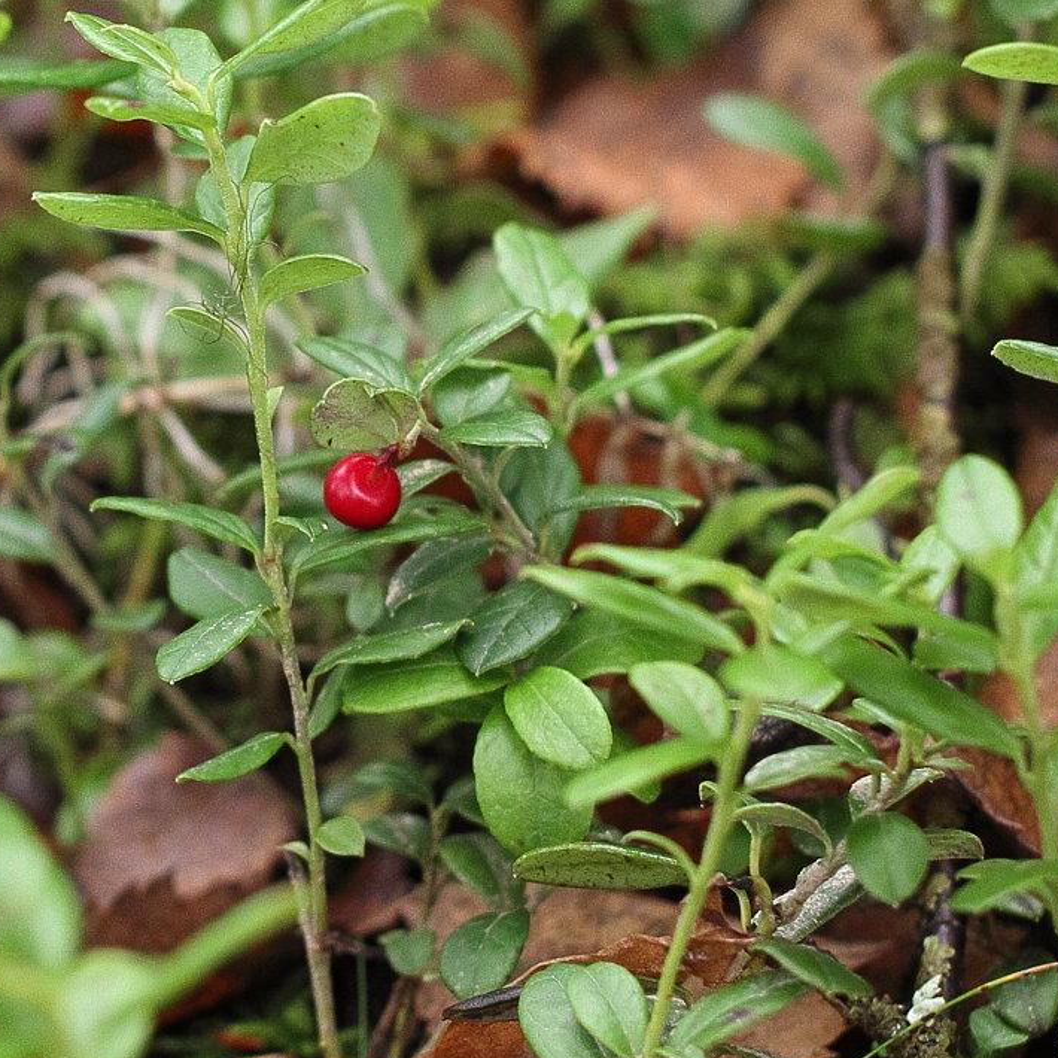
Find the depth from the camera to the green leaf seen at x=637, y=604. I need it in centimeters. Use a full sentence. The distance between the camera and the green leaf seen at x=637, y=604 comes out to 16.0 cm.
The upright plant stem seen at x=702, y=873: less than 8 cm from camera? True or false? false
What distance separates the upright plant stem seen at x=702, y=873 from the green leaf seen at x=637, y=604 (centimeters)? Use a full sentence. The direct distance between the upright plant stem seen at x=702, y=873 and the green leaf seen at x=637, y=604 works out to 2.6 cm.
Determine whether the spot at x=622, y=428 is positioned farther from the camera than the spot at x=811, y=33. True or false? false
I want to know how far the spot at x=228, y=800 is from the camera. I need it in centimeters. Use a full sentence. The distance between the camera and the spot at x=228, y=800 comes out to 24.0 cm.
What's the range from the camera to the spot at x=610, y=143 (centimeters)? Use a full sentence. The spot at x=610, y=143 is at a depth of 33.0 cm.
